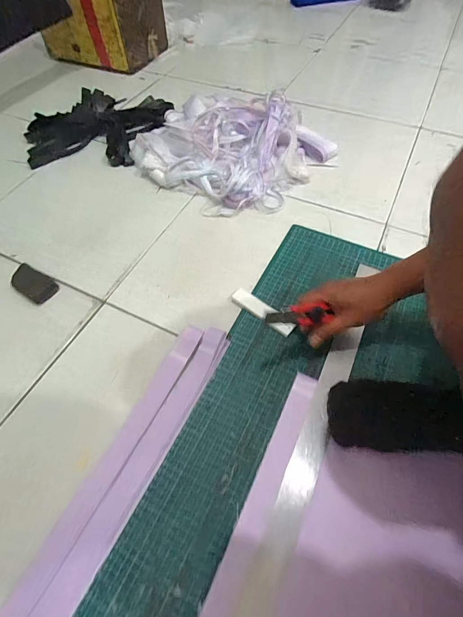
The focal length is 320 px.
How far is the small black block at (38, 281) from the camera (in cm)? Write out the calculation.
Edges: (15, 270), (52, 296)
True span ~ 8.2 cm
Span in the image = sqrt((52 - 15)**2 + (296 - 270)**2) = 45 px
Distance from the camera = focal length * true span / span in the image = 320 * 8.2 / 45 = 58.3 cm
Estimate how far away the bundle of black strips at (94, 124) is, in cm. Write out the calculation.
Edges: (26, 129), (163, 126)
True span ~ 35.7 cm
Span in the image = sqrt((163 - 26)**2 + (129 - 126)**2) = 137 px
Distance from the camera = focal length * true span / span in the image = 320 * 35.7 / 137 = 83.4 cm
